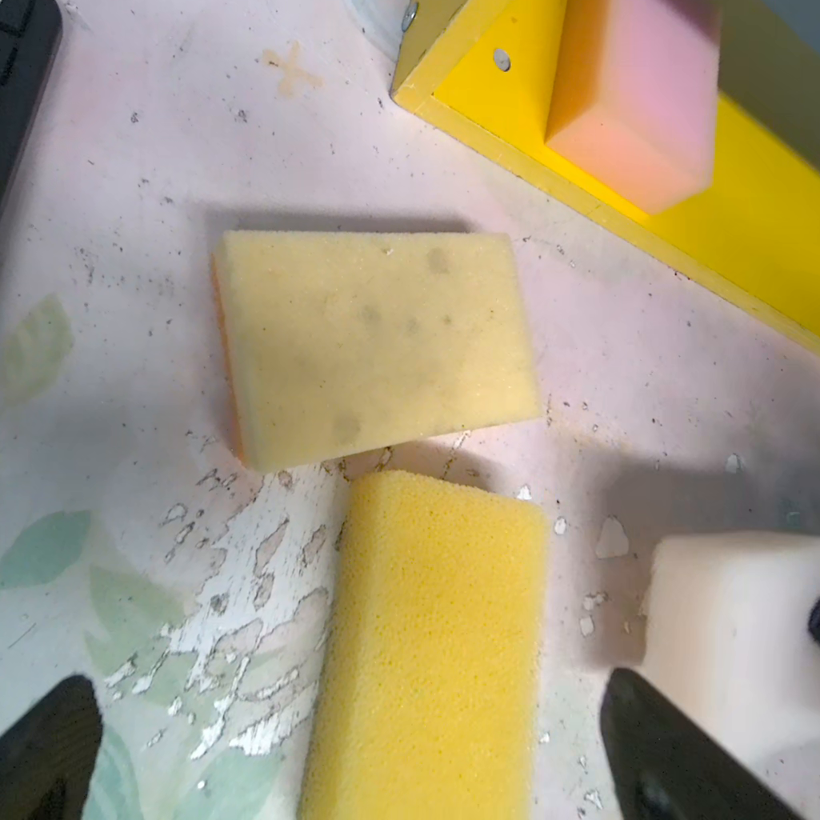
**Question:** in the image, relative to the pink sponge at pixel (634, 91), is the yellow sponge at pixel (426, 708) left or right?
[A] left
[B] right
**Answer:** [A]

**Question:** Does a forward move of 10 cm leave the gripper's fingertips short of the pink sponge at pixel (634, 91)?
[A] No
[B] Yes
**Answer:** [B]

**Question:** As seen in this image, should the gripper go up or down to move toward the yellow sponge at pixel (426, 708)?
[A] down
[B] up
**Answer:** [A]

